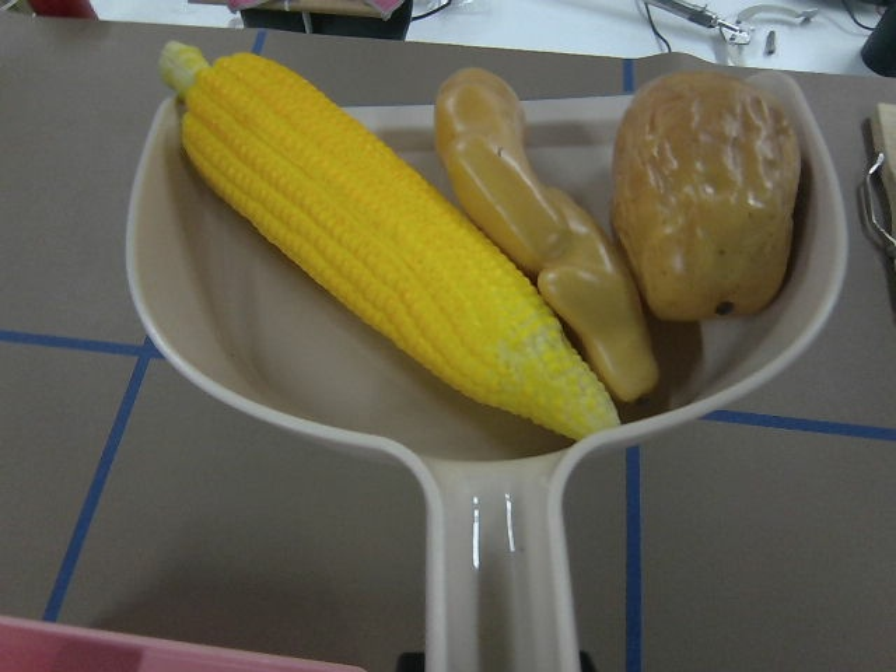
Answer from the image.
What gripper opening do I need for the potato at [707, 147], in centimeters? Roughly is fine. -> My estimate is 5cm.
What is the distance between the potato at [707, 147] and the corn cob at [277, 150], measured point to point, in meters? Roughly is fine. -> Estimated: 0.12m.
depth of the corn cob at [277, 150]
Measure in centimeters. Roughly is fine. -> Roughly 19cm.
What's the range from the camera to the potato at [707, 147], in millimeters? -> Approximately 169mm.
